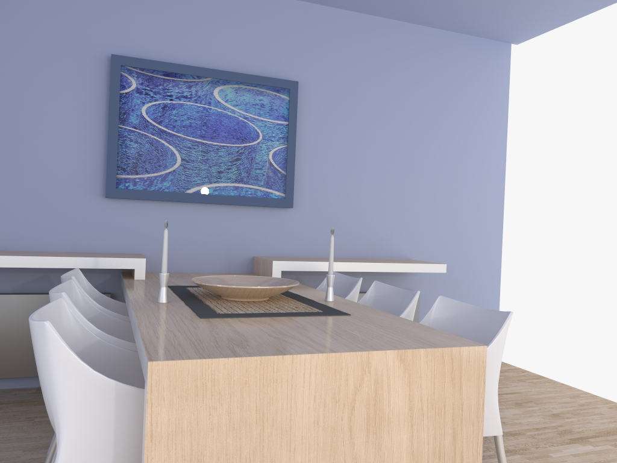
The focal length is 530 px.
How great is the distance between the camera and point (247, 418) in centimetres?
138

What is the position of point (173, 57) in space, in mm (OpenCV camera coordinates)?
(-902, -1159, 3561)

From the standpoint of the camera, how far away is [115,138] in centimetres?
338

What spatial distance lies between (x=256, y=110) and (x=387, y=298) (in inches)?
66.8

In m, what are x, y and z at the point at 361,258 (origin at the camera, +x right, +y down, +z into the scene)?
(0.40, 0.21, 4.09)

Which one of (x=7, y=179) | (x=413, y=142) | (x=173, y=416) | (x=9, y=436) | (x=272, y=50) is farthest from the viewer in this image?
(x=413, y=142)

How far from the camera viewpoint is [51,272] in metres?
3.33

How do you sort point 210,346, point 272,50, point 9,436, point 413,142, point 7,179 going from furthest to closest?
point 413,142
point 272,50
point 7,179
point 9,436
point 210,346

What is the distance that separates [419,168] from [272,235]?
1.32 m

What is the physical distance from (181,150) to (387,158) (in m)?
1.58

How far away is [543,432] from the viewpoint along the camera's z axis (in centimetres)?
291

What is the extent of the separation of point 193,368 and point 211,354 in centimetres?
7

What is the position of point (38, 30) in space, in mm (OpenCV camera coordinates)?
(-1652, -1231, 3273)

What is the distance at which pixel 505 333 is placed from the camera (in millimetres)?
1873

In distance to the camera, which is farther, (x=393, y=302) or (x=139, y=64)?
(x=139, y=64)

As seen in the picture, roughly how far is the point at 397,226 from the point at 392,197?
0.23 meters

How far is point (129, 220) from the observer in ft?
11.4

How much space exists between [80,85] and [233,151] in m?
1.03

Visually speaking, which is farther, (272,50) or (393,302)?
(272,50)

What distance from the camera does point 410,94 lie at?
4.21m

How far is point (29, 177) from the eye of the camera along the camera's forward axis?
3272 millimetres

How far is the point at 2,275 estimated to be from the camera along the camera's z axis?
10.6 ft
